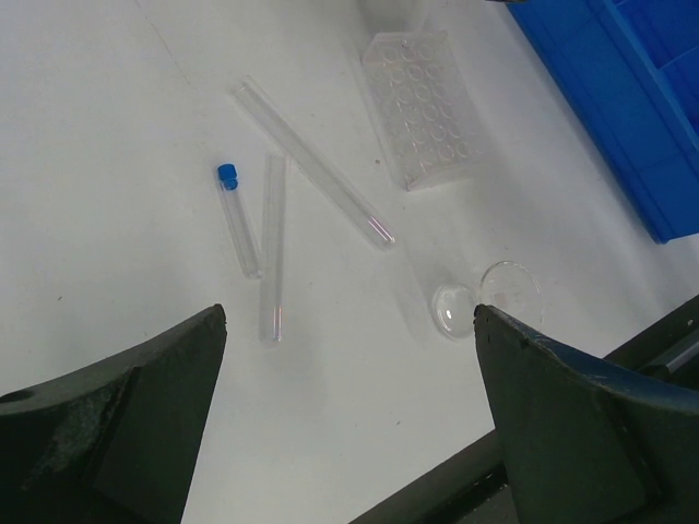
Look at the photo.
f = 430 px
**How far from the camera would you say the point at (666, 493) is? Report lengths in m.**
0.060 meters

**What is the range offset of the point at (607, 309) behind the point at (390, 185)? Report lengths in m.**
0.058 meters

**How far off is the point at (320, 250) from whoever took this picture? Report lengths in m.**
0.334 meters

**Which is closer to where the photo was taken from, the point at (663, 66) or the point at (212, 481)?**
the point at (212, 481)

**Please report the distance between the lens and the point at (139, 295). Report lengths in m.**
0.282 meters

